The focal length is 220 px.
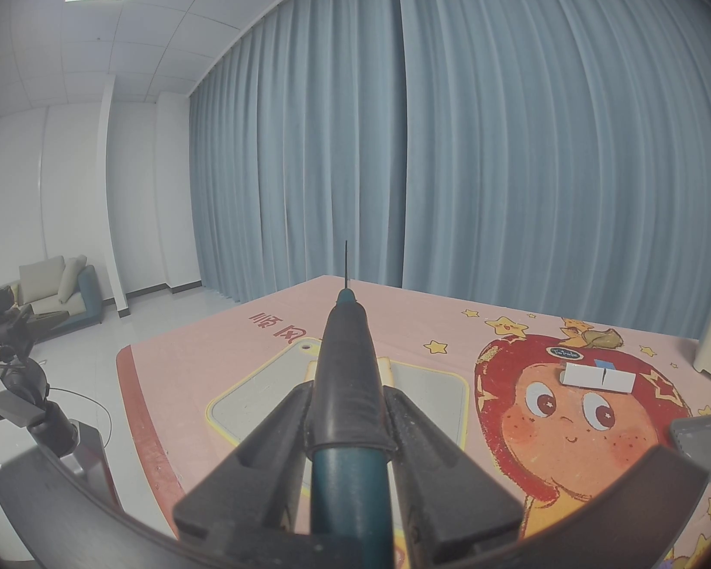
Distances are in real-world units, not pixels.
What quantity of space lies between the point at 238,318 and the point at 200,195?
2694 mm

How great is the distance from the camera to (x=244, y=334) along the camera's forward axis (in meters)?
0.370

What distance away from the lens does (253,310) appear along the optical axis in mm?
467

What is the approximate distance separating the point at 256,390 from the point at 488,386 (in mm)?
284

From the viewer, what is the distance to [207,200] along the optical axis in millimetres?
2144

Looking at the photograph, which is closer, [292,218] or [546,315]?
[546,315]

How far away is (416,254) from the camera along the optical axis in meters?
1.017

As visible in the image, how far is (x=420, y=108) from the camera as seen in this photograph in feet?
2.657

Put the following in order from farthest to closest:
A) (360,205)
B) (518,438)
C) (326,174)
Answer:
(326,174) > (360,205) > (518,438)

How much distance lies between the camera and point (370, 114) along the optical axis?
95.2 cm

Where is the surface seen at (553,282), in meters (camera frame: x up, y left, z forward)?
(-0.002, -0.791, 0.725)

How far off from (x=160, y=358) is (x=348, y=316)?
0.369m

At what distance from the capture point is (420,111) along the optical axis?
32.14 inches

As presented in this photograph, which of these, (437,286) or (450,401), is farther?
(437,286)

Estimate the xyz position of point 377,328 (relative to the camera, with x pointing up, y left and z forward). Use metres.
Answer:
(-0.078, -0.040, 0.396)

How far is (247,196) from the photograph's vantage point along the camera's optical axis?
169.3 centimetres

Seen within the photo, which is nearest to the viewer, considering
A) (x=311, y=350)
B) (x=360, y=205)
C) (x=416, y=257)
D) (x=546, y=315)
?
(x=311, y=350)

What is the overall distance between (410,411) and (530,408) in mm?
244

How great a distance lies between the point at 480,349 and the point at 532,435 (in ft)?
0.539

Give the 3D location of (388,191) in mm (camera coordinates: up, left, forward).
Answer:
(434, -157, 994)

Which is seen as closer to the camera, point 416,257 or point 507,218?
point 507,218

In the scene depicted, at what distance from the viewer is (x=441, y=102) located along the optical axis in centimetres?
77.8

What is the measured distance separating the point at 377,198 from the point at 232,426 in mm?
1071
